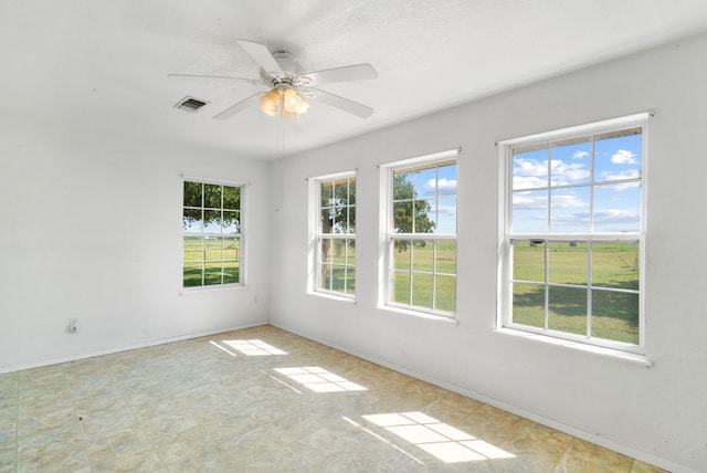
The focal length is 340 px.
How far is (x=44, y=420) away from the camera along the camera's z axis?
8.43 ft

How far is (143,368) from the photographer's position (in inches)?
142

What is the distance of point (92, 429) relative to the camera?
8.09ft

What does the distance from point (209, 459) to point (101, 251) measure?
3.06 metres

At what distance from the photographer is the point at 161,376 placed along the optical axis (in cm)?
342

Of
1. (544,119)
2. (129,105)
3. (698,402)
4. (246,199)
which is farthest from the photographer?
(246,199)

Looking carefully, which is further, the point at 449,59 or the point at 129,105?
the point at 129,105

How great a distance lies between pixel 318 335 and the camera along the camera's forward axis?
15.0 feet

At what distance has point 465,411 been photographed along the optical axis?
2.75m

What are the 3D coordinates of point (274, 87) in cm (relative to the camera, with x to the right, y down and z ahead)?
(-50, -95, 216)

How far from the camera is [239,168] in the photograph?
16.9ft

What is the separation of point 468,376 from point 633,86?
2498mm

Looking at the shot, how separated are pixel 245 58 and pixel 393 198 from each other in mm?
2132

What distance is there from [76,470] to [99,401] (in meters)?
0.98

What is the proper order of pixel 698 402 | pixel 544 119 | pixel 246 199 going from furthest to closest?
pixel 246 199 → pixel 544 119 → pixel 698 402

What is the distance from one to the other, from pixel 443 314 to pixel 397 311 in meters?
0.52

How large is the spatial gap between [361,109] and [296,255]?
10.1 feet

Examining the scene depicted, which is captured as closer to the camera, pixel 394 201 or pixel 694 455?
pixel 694 455

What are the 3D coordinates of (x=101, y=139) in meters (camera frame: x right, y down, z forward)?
(-3.00, -1.15, 4.01)

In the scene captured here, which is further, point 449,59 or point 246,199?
point 246,199

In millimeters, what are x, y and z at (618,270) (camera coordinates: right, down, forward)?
(1868, 238, 2383)

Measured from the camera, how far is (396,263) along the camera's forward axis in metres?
3.81

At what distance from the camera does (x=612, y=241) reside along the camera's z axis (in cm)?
238
